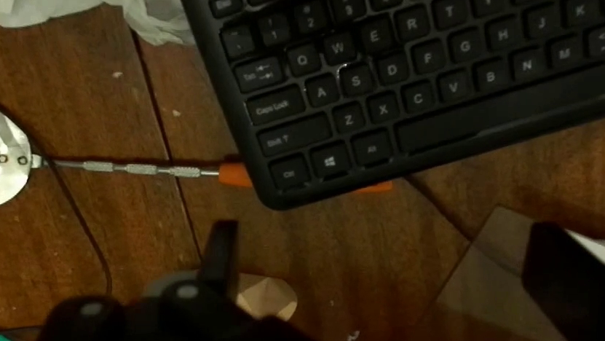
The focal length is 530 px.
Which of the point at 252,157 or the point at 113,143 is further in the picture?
the point at 113,143

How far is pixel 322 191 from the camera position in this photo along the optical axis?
0.305 meters

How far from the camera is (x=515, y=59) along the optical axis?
0.919ft

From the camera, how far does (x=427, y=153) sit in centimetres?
29.8

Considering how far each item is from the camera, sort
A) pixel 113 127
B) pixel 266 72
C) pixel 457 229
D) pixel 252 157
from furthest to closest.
pixel 457 229 → pixel 113 127 → pixel 252 157 → pixel 266 72

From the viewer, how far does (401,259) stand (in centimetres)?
35.0

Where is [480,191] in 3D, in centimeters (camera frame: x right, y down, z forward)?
(10.9, 1.3, 33.4)

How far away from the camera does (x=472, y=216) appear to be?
13.35 inches

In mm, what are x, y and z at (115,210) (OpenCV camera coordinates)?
(-121, 26, 339)

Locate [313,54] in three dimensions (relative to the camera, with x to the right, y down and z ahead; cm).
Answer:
(0.5, -5.9, 27.4)

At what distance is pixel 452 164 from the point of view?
1.074ft

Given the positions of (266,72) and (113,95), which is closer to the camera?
(266,72)

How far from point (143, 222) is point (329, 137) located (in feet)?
0.451

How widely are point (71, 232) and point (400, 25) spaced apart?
242mm

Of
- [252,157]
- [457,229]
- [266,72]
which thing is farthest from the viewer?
[457,229]

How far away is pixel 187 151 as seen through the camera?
0.325 meters

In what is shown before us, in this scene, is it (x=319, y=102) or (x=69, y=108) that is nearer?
(x=319, y=102)

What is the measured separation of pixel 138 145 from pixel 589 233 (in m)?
0.286

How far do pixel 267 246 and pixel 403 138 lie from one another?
0.116 m

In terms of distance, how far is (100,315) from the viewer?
0.335 feet

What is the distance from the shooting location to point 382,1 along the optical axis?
0.266 metres

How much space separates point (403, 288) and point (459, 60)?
15.7 cm

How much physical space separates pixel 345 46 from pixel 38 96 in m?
0.184
